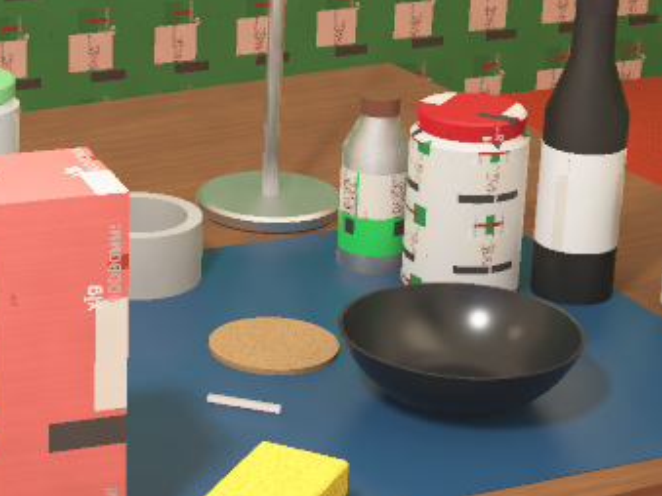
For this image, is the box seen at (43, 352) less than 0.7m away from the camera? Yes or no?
No.
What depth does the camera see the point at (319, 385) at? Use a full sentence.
The point at (319, 385) appears at a camera distance of 1.41m.
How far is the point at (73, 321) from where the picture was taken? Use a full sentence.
The point at (73, 321) is at a depth of 1.13m.
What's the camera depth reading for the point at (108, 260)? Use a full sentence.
The point at (108, 260) lies at roughly 1.13m from the camera.
